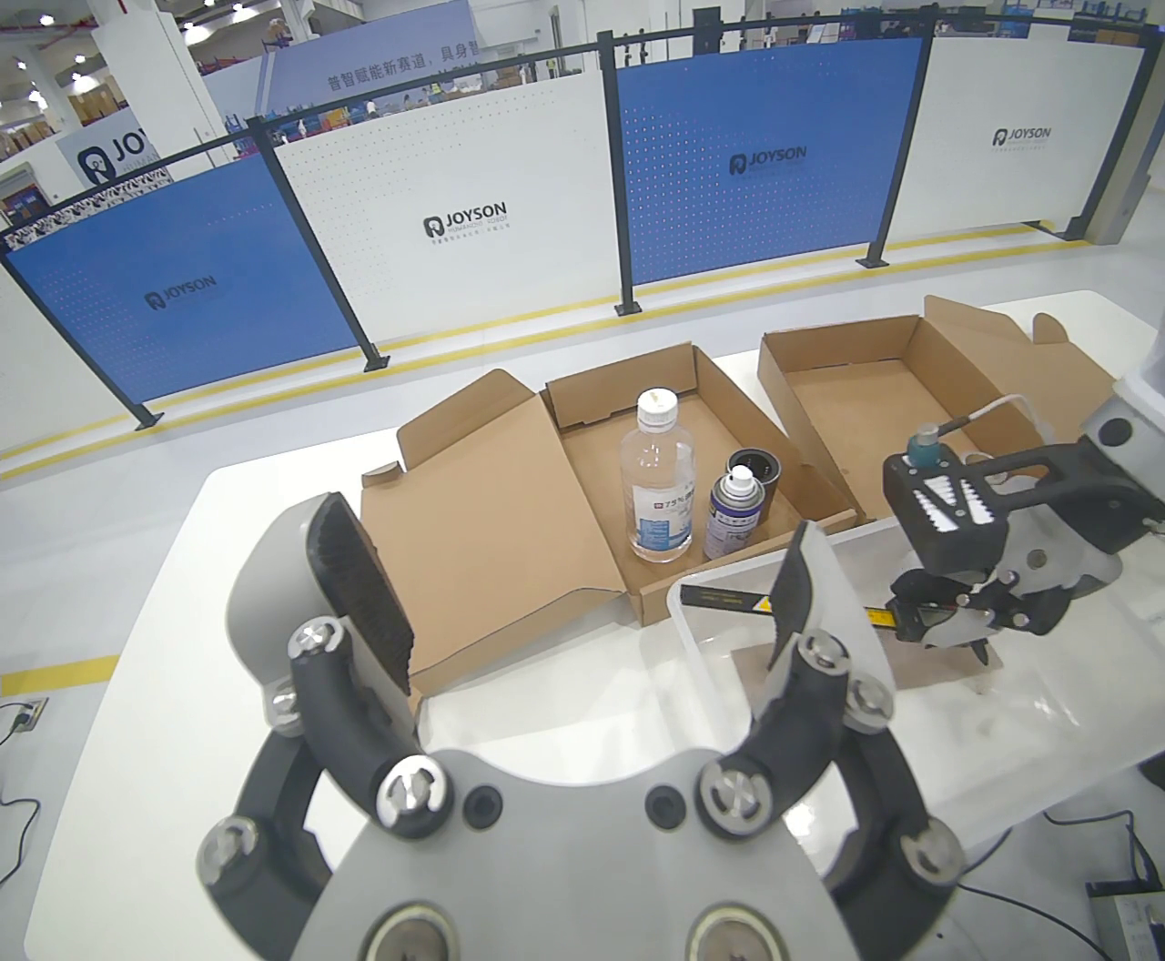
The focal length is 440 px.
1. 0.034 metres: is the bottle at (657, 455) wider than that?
Yes
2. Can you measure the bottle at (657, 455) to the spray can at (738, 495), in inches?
3.1 inches
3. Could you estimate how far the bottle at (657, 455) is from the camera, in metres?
0.350 metres
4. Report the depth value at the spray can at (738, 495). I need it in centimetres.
36.3 centimetres
